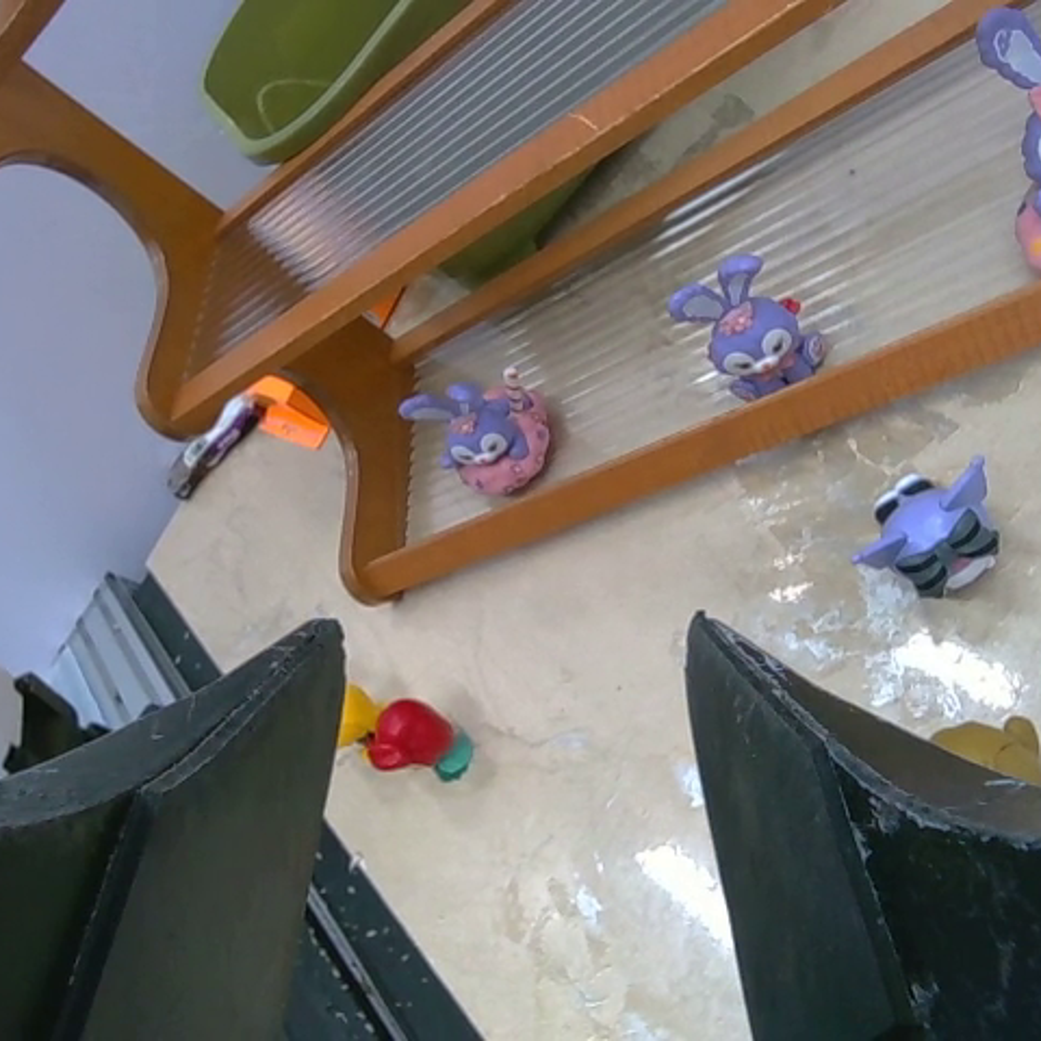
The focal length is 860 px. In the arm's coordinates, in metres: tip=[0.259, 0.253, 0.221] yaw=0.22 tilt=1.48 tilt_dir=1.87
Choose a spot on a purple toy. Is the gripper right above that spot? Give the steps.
Purple toy: pixel (757, 345)
Spot straight below the gripper: (902, 849)
Gap right in the image ≈ 0.006 m (measured parallel to the ground, though from here the point appears left of the landing spot)
Gap up in the image ≈ 0.185 m
Image right, in the arm's axes = (cos(yaw), sin(yaw)) = (cos(0.22), sin(0.22)) = (0.976, 0.218)
Image up, in the arm's axes = (-sin(yaw), cos(yaw)) = (-0.218, 0.976)
Move = gap right × image right + gap up × image up = 0.006 × (0.976, 0.218) + 0.185 × (-0.218, 0.976) = (-0.034, 0.182) m
Goal = tip + move = (0.259, 0.253) + (-0.034, 0.182) = (0.225, 0.435) m
Length of the move = √((-0.034)² + 0.182²) = 0.185 m
Lined up (within 0.02 m)? 0.185 ≥ 0.02, so no
